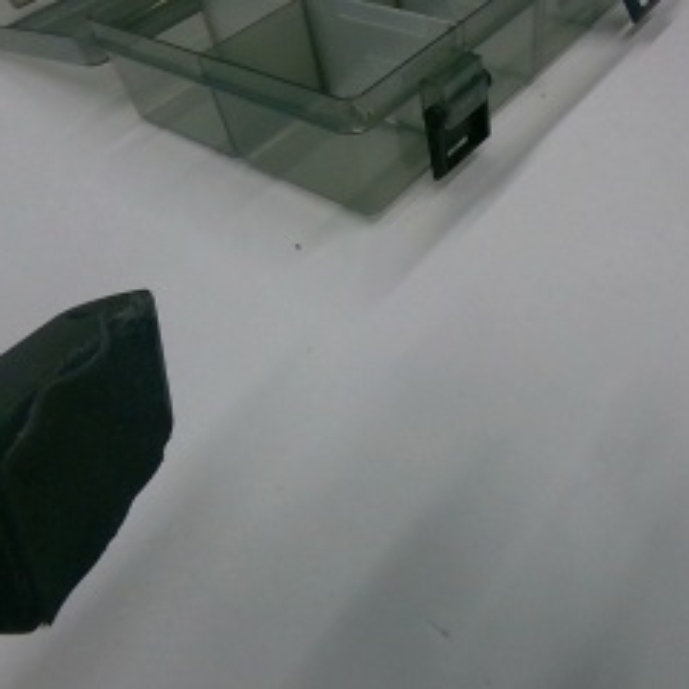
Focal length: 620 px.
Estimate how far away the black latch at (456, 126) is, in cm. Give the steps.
Physical span ≈ 2.9 cm
Endpoints: (456, 64), (456, 162)
Span in pixels = 162 − 64 = 98 px
Depth = focal length × physical span ÷ span in pixels = 620 × 2.9 ÷ 98 = 18.3 cm
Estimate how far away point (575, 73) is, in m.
0.240
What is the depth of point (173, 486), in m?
0.145
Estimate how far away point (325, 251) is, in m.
0.191
